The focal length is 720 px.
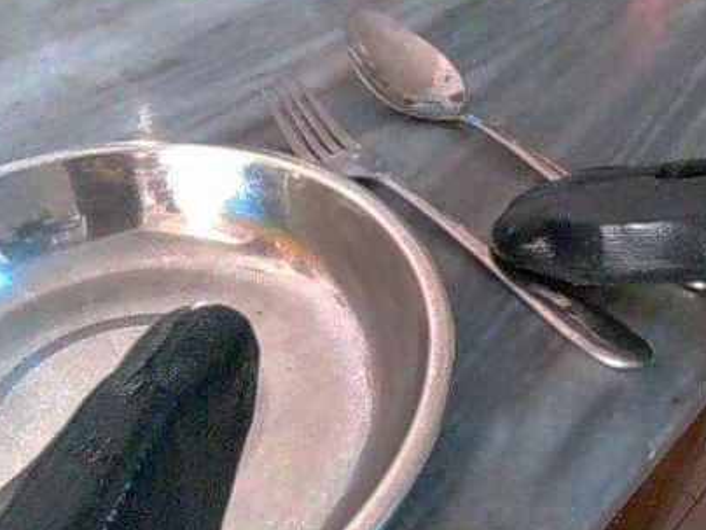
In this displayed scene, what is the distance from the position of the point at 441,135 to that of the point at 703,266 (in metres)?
0.142

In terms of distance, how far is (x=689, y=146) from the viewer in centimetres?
27.8

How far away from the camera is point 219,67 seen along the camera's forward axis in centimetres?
34.1

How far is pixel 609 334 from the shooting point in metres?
0.199

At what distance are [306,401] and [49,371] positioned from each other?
70 millimetres

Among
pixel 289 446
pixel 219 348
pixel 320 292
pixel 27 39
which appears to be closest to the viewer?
pixel 219 348

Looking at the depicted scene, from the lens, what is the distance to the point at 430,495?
0.167 metres

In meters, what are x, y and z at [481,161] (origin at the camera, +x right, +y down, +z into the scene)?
(0.050, -0.040, 0.273)

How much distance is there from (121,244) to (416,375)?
4.16 inches

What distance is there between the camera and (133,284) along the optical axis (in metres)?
0.216

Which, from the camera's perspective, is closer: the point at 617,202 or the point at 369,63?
the point at 617,202

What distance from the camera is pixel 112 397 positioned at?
7.6 centimetres

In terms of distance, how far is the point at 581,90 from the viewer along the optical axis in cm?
31.8

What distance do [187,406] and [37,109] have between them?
276 millimetres

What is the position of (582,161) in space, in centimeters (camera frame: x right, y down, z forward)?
(9.0, -4.1, 27.2)

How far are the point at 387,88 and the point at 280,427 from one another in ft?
0.546

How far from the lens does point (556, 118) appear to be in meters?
0.299

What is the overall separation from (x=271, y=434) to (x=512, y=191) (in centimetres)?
13.1

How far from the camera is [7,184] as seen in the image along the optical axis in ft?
0.705

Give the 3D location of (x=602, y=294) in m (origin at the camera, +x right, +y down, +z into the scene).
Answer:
(0.077, 0.009, 0.213)

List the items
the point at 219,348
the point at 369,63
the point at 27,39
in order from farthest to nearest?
the point at 27,39 > the point at 369,63 > the point at 219,348

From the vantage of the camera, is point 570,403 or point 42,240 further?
point 42,240

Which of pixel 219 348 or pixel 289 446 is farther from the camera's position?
pixel 289 446
